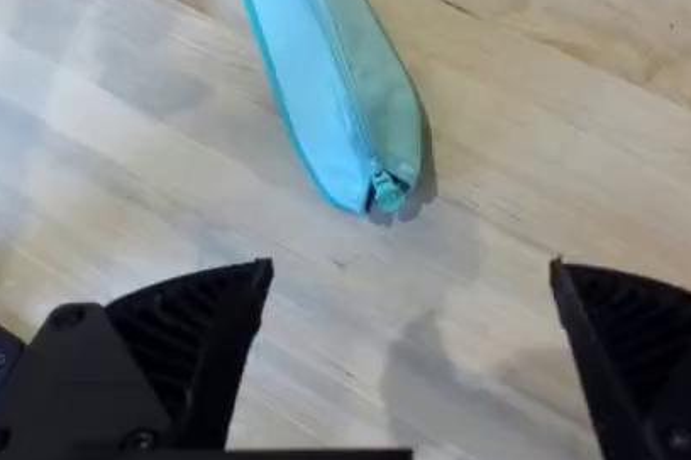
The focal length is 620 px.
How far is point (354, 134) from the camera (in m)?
0.38
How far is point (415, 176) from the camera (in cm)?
40.3
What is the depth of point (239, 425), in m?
0.43
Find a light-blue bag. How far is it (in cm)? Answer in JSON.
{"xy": [339, 78], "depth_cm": 38.1}
